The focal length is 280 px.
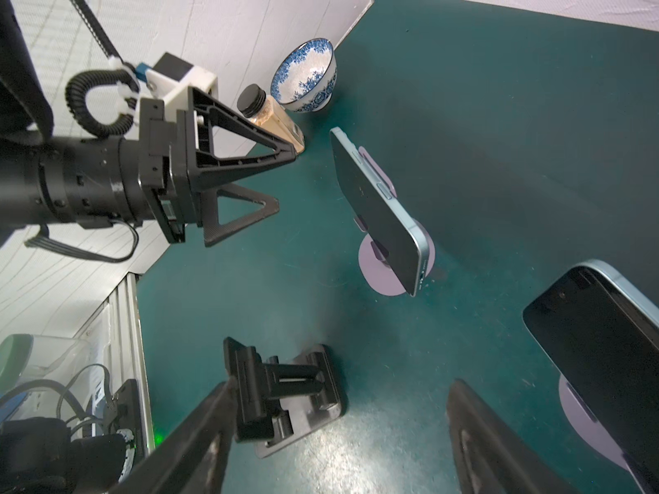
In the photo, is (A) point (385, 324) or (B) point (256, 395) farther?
(A) point (385, 324)

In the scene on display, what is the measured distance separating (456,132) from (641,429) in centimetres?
28.2

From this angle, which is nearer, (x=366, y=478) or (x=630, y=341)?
(x=630, y=341)

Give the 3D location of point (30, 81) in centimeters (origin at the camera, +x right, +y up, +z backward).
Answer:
(-17.2, 8.9, -16.5)

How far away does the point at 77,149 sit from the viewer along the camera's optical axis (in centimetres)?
18.6

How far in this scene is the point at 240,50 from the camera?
1.541ft

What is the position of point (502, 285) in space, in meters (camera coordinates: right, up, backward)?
(0.156, -0.032, -0.246)

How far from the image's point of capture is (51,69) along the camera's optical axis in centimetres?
37.9

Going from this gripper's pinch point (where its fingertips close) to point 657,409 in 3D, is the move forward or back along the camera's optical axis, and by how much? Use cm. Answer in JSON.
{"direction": "forward", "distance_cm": 2.7}

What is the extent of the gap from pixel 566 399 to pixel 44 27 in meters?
0.66

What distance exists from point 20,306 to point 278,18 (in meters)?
0.68

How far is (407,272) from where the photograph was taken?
0.20 m

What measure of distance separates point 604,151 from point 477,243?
0.13 metres

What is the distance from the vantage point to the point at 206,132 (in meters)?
0.20

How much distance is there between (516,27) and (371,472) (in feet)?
1.61

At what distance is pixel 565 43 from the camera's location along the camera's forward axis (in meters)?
0.29

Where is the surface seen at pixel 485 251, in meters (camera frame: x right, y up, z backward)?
(0.151, -0.004, -0.262)

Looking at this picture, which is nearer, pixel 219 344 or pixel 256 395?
pixel 256 395

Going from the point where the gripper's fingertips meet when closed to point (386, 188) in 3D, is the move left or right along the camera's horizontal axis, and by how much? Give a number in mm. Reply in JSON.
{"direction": "right", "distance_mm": 38}

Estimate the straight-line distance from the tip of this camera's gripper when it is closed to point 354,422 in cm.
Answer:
21.1

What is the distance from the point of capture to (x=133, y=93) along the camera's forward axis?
0.750 ft

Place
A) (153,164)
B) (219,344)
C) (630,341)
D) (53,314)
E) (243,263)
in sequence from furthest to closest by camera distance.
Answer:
(53,314), (243,263), (219,344), (153,164), (630,341)

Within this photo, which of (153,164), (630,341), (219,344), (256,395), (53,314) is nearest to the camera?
(630,341)

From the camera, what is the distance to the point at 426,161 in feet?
1.08

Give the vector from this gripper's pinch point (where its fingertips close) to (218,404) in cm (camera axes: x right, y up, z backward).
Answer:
(-3.4, 0.6, 1.4)

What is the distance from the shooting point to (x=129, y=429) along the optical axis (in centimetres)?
42.5

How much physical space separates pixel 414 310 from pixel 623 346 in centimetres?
16.1
